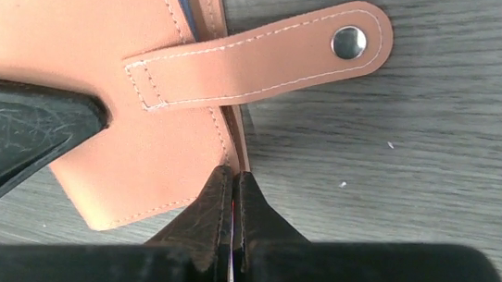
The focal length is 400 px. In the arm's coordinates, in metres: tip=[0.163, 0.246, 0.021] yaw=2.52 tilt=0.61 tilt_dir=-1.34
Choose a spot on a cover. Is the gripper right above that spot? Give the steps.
Cover: at (69, 33)
Going straight down, the gripper lands at: (247, 166)
Offset right in the image ≈ -0.047 m
Offset up in the image ≈ 0.054 m
Image right, in the arm's axes = (cos(yaw), sin(yaw)) = (cos(2.52), sin(2.52)) = (-0.813, 0.582)
Image up, in the arm's axes = (-sin(yaw), cos(yaw)) = (-0.582, -0.813)
Move = offset right · image right + offset up · image up = -0.047 · (-0.813, 0.582) + 0.054 · (-0.582, -0.813) = (0.007, -0.071) m
New position = tip + move = (0.163, 0.246) + (0.007, -0.071) = (0.170, 0.175) m
Distance to move = √(0.007² + (-0.071)²) = 0.071 m
Lined up (within 0.02 m)? 0.071 ≥ 0.02, so no
